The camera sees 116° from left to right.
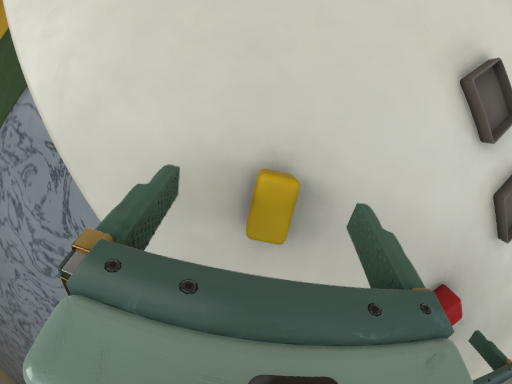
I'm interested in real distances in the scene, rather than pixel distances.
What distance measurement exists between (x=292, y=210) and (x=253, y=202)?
28mm

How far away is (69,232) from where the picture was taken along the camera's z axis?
1008 millimetres

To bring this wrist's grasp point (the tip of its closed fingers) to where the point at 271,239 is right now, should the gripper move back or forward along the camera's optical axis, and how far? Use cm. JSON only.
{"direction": "forward", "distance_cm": 2.4}

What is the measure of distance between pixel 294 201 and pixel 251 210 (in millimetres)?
30

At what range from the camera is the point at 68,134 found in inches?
7.27

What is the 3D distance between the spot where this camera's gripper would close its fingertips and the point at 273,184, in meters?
0.018

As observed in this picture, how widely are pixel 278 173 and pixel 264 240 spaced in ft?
0.160

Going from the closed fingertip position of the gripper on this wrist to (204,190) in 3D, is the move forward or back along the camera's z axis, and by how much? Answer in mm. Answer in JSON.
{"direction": "forward", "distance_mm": 46}

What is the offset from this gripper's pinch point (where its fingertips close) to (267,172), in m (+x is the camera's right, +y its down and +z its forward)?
(0.000, -0.017, 0.019)

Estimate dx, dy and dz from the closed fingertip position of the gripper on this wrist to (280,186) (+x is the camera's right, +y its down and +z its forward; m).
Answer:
(0.009, -0.008, 0.015)

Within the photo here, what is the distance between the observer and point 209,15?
0.542ft

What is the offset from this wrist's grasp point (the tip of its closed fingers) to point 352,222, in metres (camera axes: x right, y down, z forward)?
(0.054, 0.015, -0.001)

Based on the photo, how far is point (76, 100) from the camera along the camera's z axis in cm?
17.8

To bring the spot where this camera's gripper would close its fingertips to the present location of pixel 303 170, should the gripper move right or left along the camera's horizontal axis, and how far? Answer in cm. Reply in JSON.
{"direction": "right", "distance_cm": 3.0}

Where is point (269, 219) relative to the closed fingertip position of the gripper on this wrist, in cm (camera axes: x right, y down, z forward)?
(0.2, 1.5, 2.1)

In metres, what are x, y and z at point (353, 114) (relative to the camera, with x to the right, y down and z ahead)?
(0.078, -0.062, 0.185)

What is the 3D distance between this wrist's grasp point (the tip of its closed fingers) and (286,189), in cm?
2.1

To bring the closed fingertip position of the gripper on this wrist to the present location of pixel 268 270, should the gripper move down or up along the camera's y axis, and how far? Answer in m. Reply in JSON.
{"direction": "down", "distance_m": 0.066}

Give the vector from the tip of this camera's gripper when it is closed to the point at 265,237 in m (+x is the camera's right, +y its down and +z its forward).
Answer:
(-0.001, 0.028, 0.024)

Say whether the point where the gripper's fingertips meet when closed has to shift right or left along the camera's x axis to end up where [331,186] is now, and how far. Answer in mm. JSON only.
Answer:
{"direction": "right", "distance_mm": 54}
